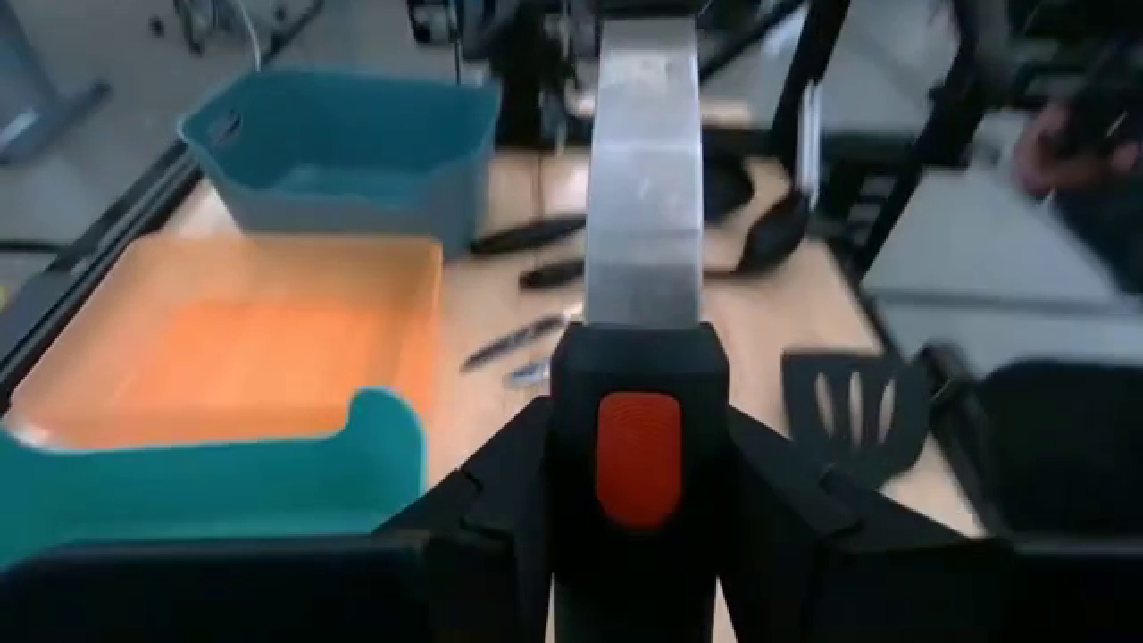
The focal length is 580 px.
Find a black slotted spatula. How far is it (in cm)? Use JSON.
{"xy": [854, 395], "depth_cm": 49.2}
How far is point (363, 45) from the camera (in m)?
2.747
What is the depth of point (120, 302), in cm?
45.8
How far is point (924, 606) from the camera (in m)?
0.044
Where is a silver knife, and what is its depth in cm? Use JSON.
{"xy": [502, 349], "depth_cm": 51.7}
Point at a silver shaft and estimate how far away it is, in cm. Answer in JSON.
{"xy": [645, 184], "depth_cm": 8.9}
